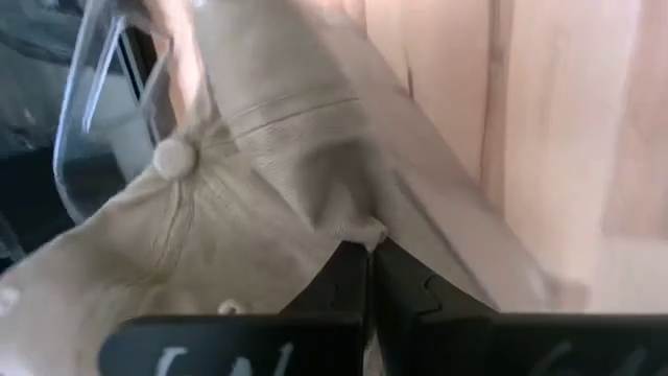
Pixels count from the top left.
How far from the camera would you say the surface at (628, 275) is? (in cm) 15.9 centimeters from the camera.
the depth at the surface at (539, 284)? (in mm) Depth: 177 millimeters.
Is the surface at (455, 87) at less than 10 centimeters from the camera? no
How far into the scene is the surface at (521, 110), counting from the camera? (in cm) About 15.5 centimeters.
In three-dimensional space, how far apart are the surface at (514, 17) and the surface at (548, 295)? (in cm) ~13.9 centimeters
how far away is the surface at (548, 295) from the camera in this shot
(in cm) It's 17.8 centimeters away.
